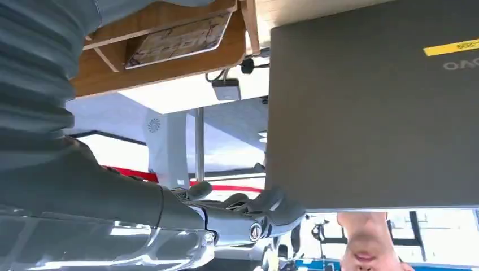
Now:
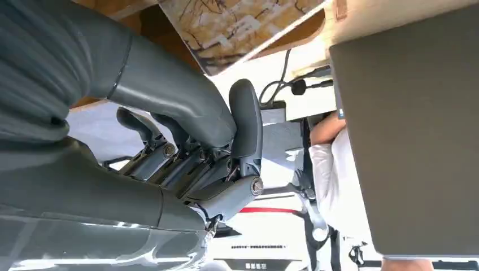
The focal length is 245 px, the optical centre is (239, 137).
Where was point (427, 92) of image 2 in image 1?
[338, 76]
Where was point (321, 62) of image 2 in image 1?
[265, 43]
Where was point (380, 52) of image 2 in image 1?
[311, 37]
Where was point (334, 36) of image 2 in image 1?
[275, 19]
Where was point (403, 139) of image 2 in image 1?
[308, 115]
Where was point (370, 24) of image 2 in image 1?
[306, 9]
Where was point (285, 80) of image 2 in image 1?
hidden
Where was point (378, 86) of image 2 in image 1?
[302, 68]
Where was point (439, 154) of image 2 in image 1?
[331, 129]
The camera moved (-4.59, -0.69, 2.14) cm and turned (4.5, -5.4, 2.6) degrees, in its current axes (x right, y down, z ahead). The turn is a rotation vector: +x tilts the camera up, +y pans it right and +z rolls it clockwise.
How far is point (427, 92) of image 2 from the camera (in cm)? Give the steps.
Match in image 1: (338, 76)
Lens distortion: small
With the camera's turn undone = (338, 76) rotated by (-4.5, 5.4, -2.6) degrees = (361, 89)
Disparity in x = 361 - 427 = -66 px
Pixels from centre = 361 - 239 = 122 px
Depth = (focal length × move right - pixels from centre × move ahead) / disparity = (245 × (-4.59) - 122 × 2.14) / (-66) = (-1124.55 - 261.08) / (-66) = -1385.63 / (-66) = 21.0 cm
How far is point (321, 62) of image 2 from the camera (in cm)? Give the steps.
Match in image 1: (265, 43)
Lens distortion: small
With the camera's turn undone = (265, 43) rotated by (-4.5, 5.4, -2.6) degrees = (284, 62)
Disparity in x = 284 - 321 = -37 px
Pixels from centre = 284 - 239 = 45 px
Depth = (focal length × move right - pixels from centre × move ahead) / disparity = (245 × (-4.59) - 45 × 2.14) / (-37) = (-1124.55 - 96.3) / (-37) = -1220.85 / (-37) = 33.0 cm
